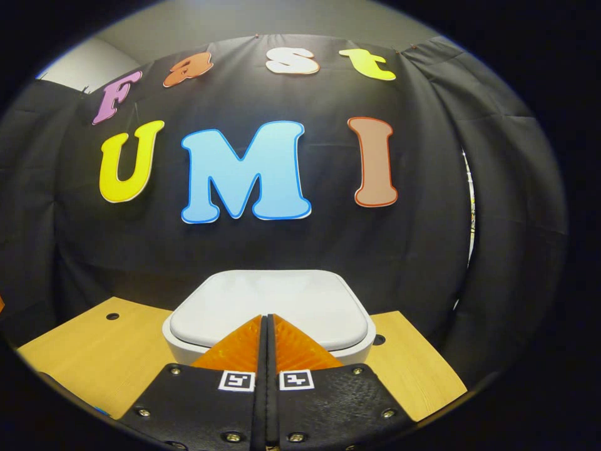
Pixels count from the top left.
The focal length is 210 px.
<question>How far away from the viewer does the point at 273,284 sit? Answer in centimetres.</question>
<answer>About 25.0 centimetres.</answer>
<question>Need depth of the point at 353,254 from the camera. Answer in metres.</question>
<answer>The depth is 0.544 metres.</answer>
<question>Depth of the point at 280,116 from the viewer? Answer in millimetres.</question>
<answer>It's 456 millimetres away.</answer>
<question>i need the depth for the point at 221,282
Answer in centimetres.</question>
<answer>Approximately 24.2 centimetres.</answer>
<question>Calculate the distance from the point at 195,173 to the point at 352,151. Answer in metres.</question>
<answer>~0.415 metres</answer>
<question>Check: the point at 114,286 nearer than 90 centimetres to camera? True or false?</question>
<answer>true</answer>
